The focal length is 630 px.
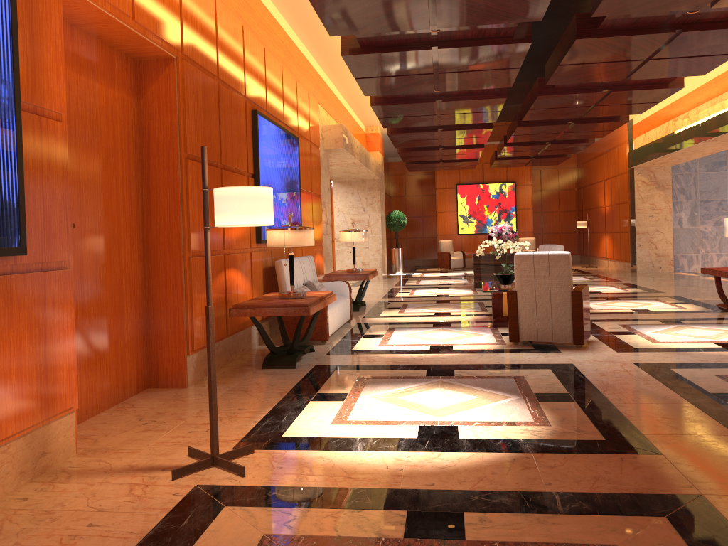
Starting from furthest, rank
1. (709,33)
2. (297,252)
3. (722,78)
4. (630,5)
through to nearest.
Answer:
(722,78)
(297,252)
(709,33)
(630,5)

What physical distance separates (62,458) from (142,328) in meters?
1.69

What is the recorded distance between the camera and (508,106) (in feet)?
49.4

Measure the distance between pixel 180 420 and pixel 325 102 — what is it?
8.12 metres

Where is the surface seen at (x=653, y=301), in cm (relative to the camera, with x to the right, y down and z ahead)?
(456, 85, 992)

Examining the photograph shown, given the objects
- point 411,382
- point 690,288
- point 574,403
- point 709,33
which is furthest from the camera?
point 690,288

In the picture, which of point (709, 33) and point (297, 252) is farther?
point (297, 252)

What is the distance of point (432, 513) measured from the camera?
263cm

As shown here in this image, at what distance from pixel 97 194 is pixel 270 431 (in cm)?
207

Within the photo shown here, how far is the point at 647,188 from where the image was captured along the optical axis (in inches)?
642

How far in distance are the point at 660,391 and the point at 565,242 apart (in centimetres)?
1956

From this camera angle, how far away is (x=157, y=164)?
5.04 metres

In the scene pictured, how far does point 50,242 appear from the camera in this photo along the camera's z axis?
129 inches

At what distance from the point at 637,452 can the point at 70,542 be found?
2.70m

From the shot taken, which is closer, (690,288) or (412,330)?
(412,330)

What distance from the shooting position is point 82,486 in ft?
10.0

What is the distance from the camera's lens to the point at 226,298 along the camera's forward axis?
5901 mm

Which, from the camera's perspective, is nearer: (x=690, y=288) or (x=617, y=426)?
(x=617, y=426)

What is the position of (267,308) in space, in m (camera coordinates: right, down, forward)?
(-0.83, 0.53, 5.46)

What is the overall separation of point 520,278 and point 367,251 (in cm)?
1104

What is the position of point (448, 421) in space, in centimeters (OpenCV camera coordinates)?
(53, 108, 393)

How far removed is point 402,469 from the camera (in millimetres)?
3142

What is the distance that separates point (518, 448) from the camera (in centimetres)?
340
